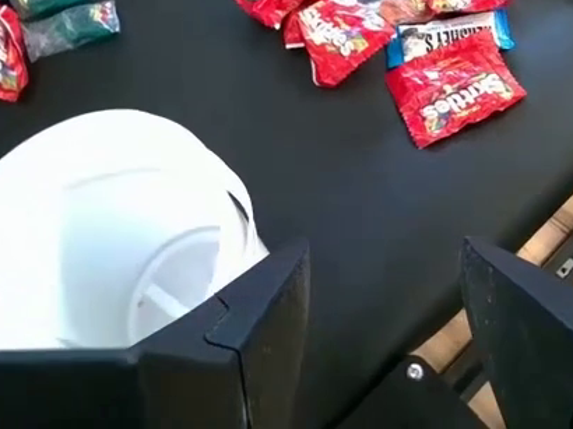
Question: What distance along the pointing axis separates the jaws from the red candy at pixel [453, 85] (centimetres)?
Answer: Roughly 23 centimetres

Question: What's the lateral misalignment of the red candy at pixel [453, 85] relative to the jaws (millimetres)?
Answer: Right: 63 millimetres

